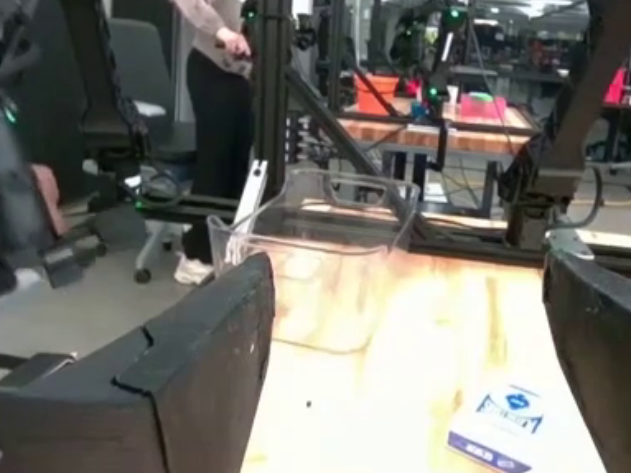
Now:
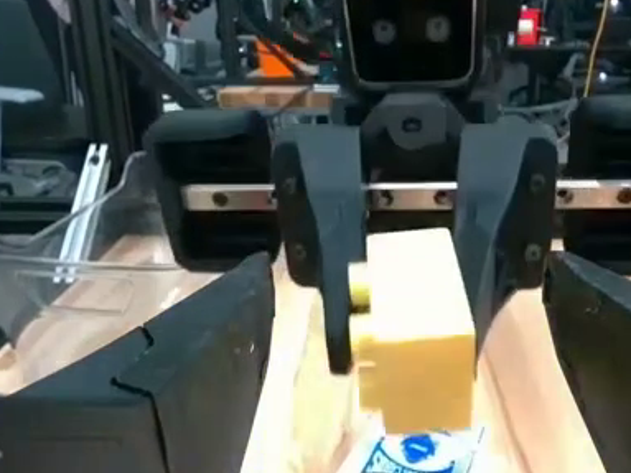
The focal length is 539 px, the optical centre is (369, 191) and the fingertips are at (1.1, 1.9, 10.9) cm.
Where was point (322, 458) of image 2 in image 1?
[445, 402]
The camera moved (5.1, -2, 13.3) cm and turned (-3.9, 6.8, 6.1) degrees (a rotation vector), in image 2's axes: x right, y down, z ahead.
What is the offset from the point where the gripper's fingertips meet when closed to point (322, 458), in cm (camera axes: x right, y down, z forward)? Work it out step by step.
Same point in image 1: (445, 402)
Lens distortion: small
With the camera's turn undone = (445, 402) rotated by (3.9, -6.8, -6.1) degrees = (399, 353)
Parallax in y = 353 - 458 = -105 px
Pixels from centre = 353 - 191 = 162 px
Depth = (focal length * move down - pixels from centre * move ahead) / parallax = (539 * (-2) - 162 * 13.3) / (-105) = (-1078 - 2154.6) / (-105) = -3232.6 / (-105) = 30.8 cm
Right of the camera = (x - centre x) * depth / focal length = (322 - 369) * 30.8 / 539 = -2.7 cm
Down from the camera = (y - centre y) * depth / focal length = (458 - 191) * 30.8 / 539 = 15.3 cm
From the fingertips = (right, down, depth) - fingertips = (-2.7, 15.3, 30.8) - (1.1, 1.9, 10.9) = (-3.8, 13.4, 19.9) cm
Would closing now pinch that exact spot? no
